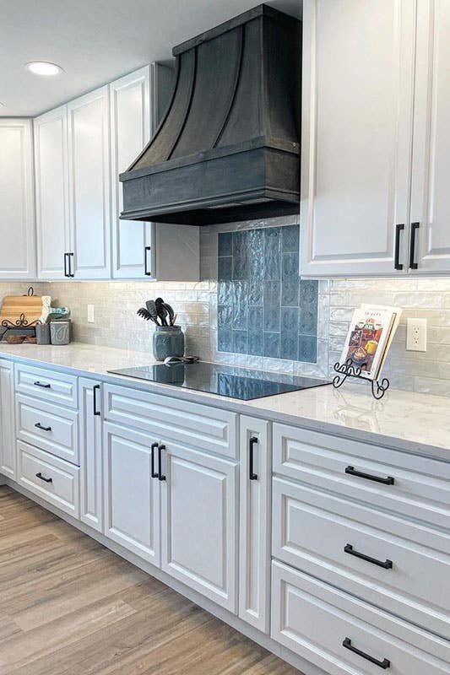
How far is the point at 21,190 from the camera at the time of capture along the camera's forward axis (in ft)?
11.9

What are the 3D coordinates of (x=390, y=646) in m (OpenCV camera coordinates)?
(0.47, 0.87, 1.53)

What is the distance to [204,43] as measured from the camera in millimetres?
2389

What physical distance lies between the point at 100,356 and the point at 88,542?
1006 millimetres

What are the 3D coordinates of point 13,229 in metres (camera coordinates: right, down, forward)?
(-1.43, -0.72, 3.65)

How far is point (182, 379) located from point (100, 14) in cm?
154

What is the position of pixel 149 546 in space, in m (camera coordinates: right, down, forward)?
(-0.33, 0.91, 2.36)

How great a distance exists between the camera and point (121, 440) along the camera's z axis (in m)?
2.47

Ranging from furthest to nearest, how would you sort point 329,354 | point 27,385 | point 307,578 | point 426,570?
1. point 27,385
2. point 329,354
3. point 307,578
4. point 426,570

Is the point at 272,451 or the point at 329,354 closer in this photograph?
the point at 272,451

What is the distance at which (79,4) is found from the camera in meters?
2.13

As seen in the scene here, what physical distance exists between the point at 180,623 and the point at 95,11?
247 cm

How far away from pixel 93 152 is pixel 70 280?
31.6 inches

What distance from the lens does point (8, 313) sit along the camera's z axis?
3.91 metres

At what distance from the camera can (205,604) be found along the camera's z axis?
2.19 meters

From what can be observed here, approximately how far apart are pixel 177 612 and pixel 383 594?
997 millimetres

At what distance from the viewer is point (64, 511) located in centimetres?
292

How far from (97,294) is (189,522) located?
1949mm

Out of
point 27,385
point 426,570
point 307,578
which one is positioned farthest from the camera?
point 27,385

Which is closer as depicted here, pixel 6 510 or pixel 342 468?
pixel 342 468

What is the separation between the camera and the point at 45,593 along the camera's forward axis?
2346mm

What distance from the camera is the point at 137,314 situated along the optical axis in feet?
10.8

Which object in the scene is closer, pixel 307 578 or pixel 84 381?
pixel 307 578
